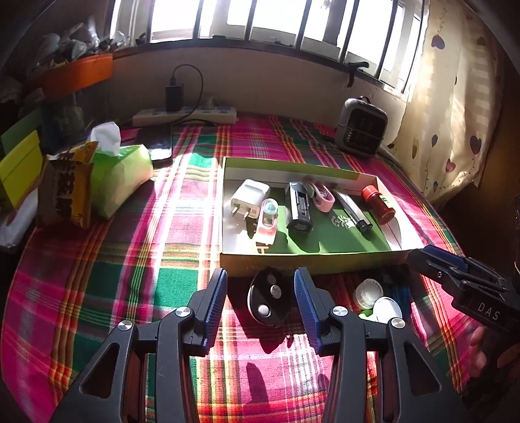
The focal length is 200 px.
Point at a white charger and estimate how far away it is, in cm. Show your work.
Location: (246, 200)
Endpoints: (235, 192), (261, 205)
Span in pixels = sqrt((261 - 235)^2 + (205 - 192)^2) = 29 px
Physical span ≈ 3.2 cm
Depth = focal length * physical span / span in pixels = 200 * 3.2 / 29 = 22.1 cm
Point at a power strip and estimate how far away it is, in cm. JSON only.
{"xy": [217, 115], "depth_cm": 40.0}
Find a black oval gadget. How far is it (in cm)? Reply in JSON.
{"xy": [269, 295], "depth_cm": 14.3}
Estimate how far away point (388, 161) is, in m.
0.468
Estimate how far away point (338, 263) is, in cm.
16.7
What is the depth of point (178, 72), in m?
0.386
